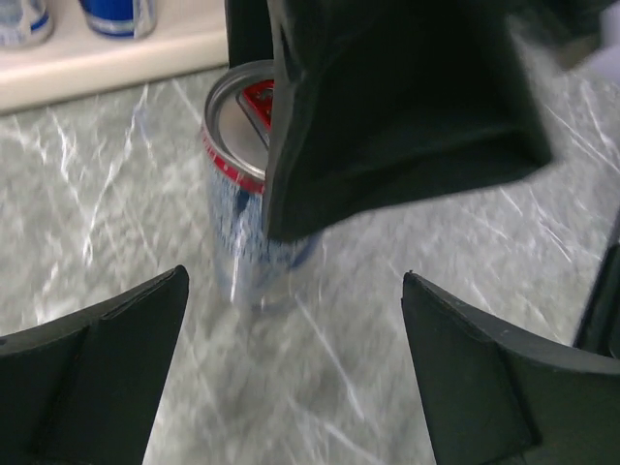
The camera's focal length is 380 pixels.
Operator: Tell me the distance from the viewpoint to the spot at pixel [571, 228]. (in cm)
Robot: 33.8
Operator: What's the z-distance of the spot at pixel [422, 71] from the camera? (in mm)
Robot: 71
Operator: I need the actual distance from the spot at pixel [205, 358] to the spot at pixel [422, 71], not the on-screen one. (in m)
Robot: 0.212
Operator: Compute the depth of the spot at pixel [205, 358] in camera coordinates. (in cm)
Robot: 23.3
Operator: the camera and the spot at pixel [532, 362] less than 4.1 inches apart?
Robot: Yes.
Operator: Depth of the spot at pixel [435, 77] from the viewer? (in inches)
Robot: 2.9
